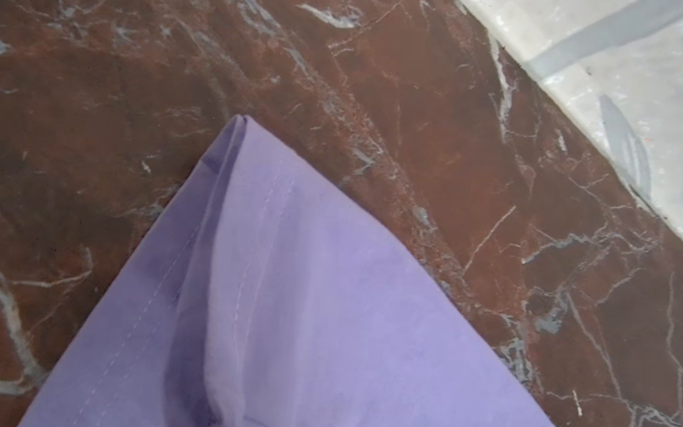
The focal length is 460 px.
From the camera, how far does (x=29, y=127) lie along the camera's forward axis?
5.01 inches

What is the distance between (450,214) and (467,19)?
11.8 cm

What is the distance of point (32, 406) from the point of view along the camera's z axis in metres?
0.115

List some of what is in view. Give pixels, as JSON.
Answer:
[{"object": "shirt", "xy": [318, 360]}]

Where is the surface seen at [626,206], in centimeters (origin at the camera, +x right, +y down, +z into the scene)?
(17.8, -0.5, 35.6)

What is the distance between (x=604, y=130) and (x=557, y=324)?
6.78 inches

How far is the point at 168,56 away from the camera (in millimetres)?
164

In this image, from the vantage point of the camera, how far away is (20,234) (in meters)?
0.120

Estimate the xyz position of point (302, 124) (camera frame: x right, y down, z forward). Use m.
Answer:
(-0.018, -0.036, 0.198)

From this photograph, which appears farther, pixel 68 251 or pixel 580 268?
pixel 580 268

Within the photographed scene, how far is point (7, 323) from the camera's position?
11.4 cm

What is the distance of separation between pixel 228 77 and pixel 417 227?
0.110 m

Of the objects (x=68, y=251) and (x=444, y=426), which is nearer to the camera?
(x=68, y=251)

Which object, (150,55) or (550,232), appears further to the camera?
(550,232)

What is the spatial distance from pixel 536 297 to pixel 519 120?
9.7 cm

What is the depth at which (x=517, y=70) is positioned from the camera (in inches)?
12.28

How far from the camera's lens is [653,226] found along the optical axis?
37.2 cm

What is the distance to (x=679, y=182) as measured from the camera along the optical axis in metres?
0.407
